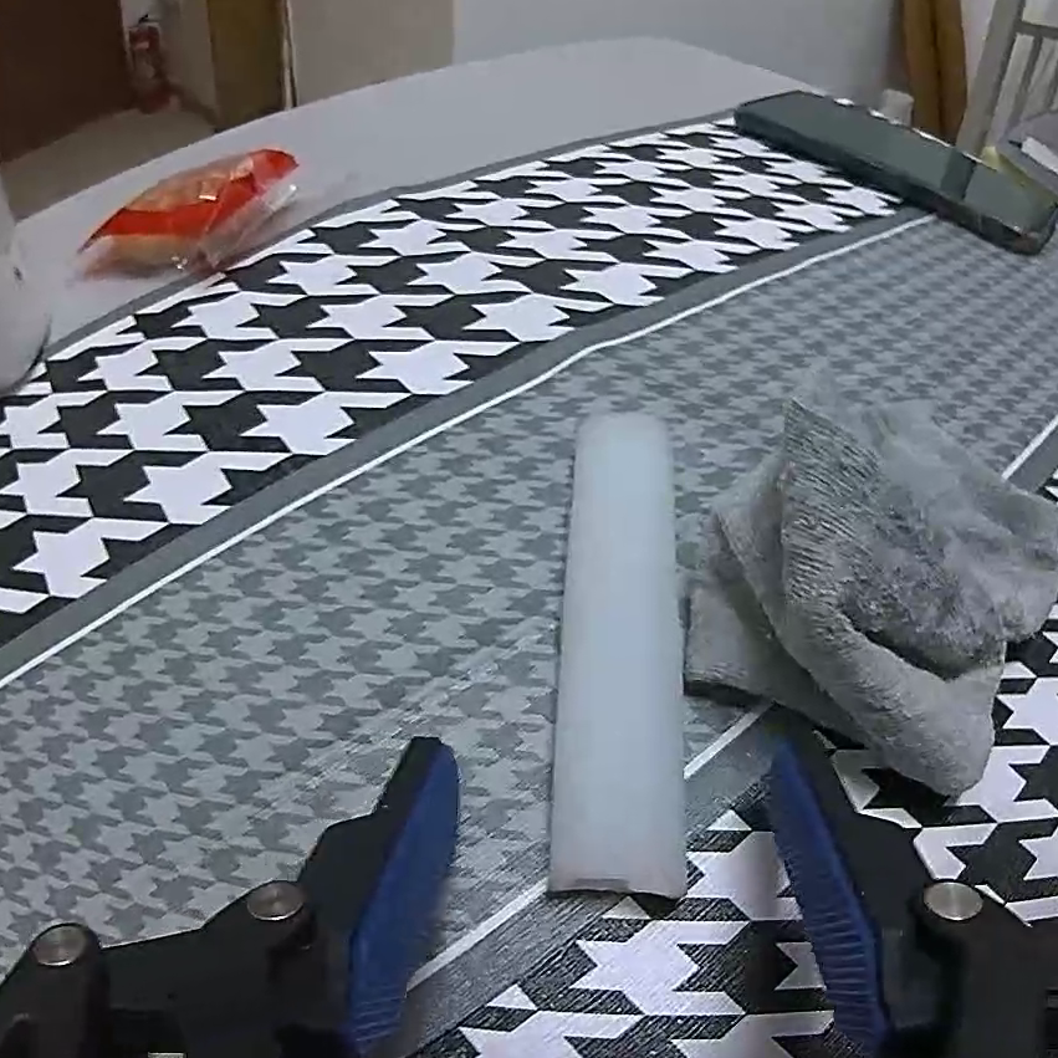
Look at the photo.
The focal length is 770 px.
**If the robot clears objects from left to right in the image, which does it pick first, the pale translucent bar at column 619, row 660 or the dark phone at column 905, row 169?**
the pale translucent bar

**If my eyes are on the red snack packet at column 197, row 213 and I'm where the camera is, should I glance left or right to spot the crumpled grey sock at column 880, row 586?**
right

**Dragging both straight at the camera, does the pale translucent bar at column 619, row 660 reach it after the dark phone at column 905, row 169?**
no

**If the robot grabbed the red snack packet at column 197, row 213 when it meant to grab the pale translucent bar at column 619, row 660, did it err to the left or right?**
left

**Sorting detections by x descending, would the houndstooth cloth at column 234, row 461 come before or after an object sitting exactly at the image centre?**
after

